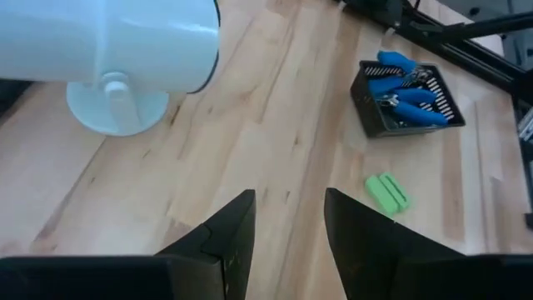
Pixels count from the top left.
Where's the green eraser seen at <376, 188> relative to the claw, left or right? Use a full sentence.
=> The side of the gripper that the green eraser seen at <376, 188> is on is the right.
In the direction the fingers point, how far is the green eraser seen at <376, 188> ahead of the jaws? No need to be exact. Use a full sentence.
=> For the fingertips to be even with the green eraser seen at <376, 188>, the arm must advance 23 cm.
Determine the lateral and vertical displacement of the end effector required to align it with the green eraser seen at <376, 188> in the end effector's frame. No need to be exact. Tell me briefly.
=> Shift 13 cm right and 11 cm down.
